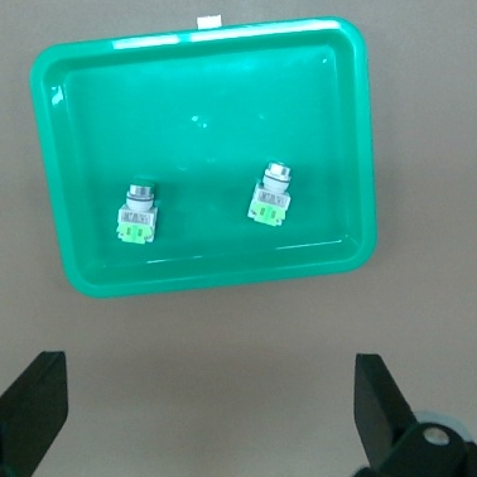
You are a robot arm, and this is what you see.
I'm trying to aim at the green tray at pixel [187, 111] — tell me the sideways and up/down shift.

left 4.9 centimetres, then up 10.2 centimetres

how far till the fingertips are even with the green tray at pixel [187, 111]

35.8 centimetres

